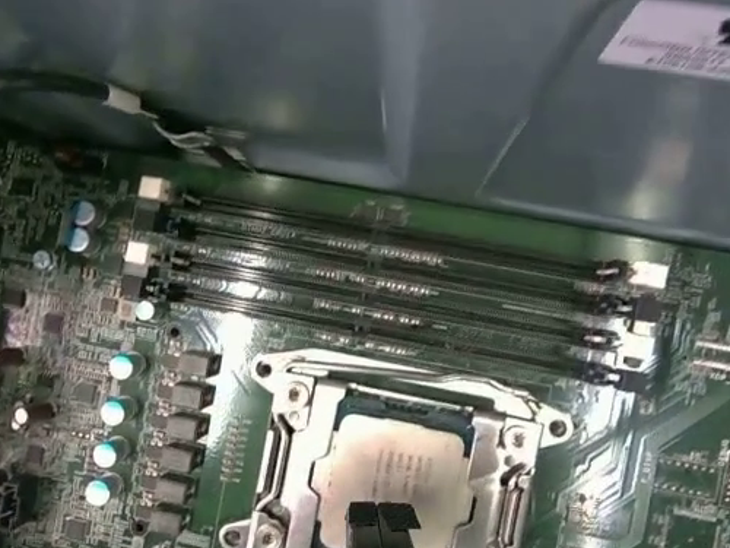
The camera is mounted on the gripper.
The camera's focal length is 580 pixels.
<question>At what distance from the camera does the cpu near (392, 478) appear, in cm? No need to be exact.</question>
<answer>approx. 18cm</answer>
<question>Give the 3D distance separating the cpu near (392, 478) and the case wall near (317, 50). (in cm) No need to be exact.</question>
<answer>approx. 13cm</answer>
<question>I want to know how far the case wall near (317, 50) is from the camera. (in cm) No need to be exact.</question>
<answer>approx. 10cm</answer>
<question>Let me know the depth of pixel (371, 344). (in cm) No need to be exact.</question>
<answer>approx. 19cm</answer>
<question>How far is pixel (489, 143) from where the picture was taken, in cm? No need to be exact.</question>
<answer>approx. 13cm</answer>
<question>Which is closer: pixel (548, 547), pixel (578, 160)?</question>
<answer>pixel (578, 160)</answer>
